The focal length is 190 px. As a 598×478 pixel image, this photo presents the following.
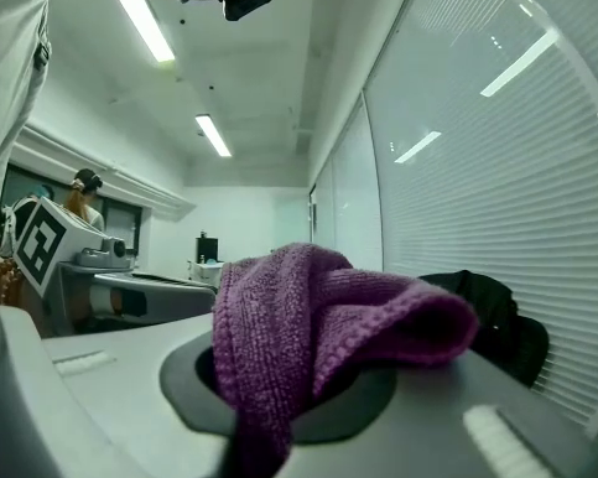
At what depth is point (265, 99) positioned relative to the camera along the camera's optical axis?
2515 mm

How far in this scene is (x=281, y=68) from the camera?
1912 mm

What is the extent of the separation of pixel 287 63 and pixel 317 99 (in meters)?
0.89

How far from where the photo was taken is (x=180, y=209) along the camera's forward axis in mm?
4147

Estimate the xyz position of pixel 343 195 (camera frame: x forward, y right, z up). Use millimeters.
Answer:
(1966, 488, 468)

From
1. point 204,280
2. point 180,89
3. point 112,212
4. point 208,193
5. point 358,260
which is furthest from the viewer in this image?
point 208,193

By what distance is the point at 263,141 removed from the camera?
12.594 feet

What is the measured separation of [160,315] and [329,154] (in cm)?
269.2

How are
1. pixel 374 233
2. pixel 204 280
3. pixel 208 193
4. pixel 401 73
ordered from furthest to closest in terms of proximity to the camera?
pixel 208 193
pixel 204 280
pixel 374 233
pixel 401 73

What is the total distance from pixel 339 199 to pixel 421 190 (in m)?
1.35

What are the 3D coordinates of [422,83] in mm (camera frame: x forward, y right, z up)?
(609, 601, 692)

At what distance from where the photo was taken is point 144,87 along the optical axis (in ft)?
5.51

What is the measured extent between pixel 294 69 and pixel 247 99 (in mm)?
971

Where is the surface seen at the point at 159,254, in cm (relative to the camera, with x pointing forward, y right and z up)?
(360.4, -312.3, -44.3)

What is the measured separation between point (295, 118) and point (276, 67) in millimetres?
1142

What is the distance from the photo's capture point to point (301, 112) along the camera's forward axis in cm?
290.9

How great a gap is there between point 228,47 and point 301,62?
0.98m

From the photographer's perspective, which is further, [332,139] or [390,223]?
[332,139]

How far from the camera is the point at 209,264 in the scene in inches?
134.38

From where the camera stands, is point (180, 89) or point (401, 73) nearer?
point (401, 73)

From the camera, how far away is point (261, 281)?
89 millimetres

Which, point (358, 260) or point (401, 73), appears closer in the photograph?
point (401, 73)

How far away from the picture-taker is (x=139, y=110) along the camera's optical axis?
2123mm
